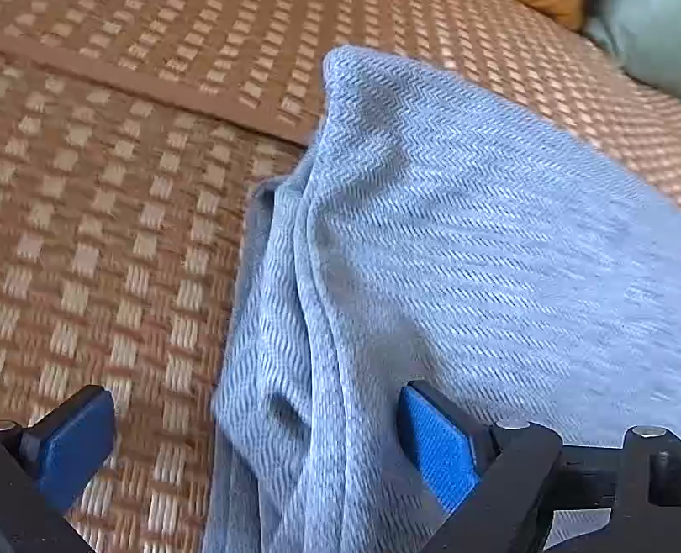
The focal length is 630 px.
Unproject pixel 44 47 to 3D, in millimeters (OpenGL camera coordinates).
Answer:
(-130, 102, -243)

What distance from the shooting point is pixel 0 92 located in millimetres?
217

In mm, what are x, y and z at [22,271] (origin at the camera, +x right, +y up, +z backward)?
(-97, 1, -174)

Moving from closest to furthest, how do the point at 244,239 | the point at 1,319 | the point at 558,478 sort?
1. the point at 558,478
2. the point at 1,319
3. the point at 244,239

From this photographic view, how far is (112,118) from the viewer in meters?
0.23

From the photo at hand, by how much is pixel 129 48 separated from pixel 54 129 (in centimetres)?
7.1

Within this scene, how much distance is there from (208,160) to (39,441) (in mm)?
164

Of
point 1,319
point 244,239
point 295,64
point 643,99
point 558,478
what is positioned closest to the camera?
point 558,478

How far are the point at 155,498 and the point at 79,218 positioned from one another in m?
0.10

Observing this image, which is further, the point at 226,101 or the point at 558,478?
the point at 226,101

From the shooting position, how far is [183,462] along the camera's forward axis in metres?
0.16

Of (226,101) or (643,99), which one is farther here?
(643,99)

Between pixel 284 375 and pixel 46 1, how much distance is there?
238 mm

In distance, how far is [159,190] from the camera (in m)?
0.22

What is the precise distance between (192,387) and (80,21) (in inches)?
7.76

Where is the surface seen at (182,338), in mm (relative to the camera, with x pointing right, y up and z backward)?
(-48, -19, -186)

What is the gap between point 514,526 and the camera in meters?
0.07

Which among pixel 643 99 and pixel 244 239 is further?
pixel 643 99

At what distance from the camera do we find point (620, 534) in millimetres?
68

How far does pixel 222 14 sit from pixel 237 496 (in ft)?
0.88

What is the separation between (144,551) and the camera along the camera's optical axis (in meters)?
0.14

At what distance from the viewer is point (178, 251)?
20.5cm

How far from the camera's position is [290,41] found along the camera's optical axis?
1.078 feet
